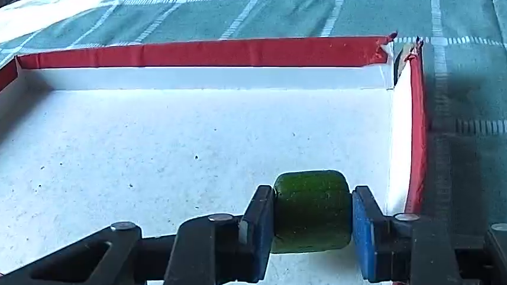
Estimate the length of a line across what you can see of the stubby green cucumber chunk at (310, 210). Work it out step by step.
Actual size: about 2.7 cm
Endpoints: (310, 171), (312, 252)
Size in the image = sqrt((312 - 310)^2 + (252 - 171)^2) = 81 px
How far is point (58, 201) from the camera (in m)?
0.216
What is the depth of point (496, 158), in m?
0.214
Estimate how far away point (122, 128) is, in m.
0.270
